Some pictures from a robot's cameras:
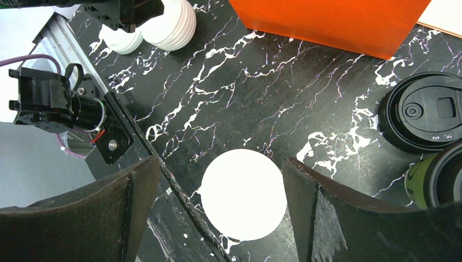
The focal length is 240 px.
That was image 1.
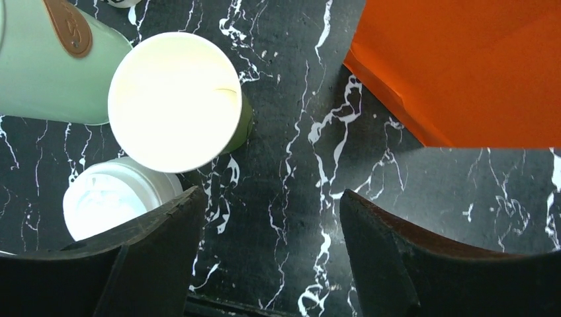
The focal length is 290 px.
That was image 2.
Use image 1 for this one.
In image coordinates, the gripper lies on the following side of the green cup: left.
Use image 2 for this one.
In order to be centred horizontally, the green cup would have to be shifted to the right.
